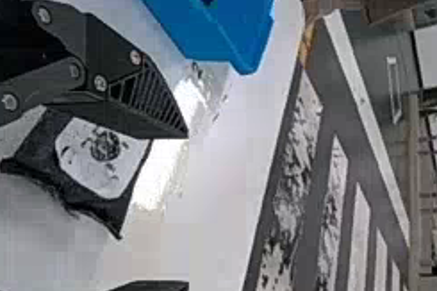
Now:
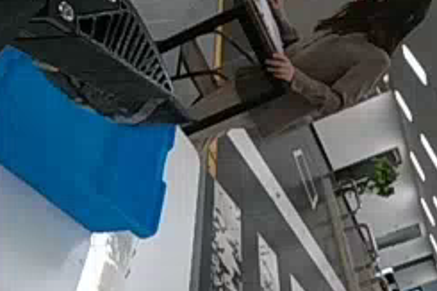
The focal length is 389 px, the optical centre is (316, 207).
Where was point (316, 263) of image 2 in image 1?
[384, 179]
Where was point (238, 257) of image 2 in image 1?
[311, 153]
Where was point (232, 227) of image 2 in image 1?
[311, 122]
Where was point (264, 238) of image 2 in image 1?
[340, 140]
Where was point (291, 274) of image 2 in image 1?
[358, 183]
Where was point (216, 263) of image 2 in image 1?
[290, 153]
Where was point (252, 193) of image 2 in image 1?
[337, 92]
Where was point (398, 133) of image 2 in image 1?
out of view
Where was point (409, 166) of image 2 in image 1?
out of view
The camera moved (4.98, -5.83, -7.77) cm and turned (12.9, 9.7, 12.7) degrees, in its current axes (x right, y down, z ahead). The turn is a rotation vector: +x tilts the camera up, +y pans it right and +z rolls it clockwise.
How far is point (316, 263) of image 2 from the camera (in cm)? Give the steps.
In image 1: (384, 179)
Lens distortion: small
With the camera's turn undone = (384, 179) rotated by (-12.9, -9.7, -12.7) degrees = (320, 259)
Parallax in x = 320 - 316 = 4 px, too small to triangulate
Depth by eye ≈ 546.7 cm
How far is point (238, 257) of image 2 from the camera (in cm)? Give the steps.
In image 1: (311, 153)
Lens distortion: small
With the camera's turn undone = (311, 153) rotated by (-12.9, -9.7, -12.7) degrees = (243, 250)
Parallax in y = 250 - 257 = -7 px, too small to triangulate
Depth by eye ≈ 293.4 cm
